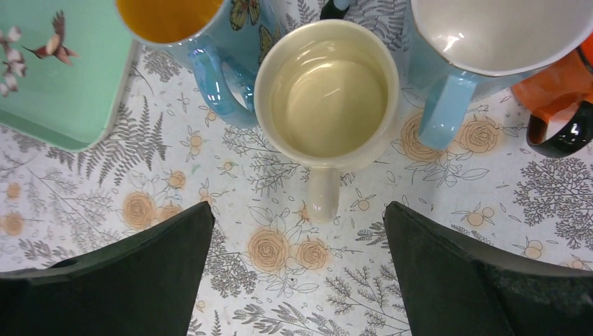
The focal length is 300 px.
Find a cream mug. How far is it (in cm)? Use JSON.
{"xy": [326, 91], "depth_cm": 26.7}
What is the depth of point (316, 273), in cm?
27.2
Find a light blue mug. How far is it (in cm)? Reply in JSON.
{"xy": [484, 43], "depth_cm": 23.7}
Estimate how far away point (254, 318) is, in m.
0.286
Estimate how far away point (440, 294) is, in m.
0.090
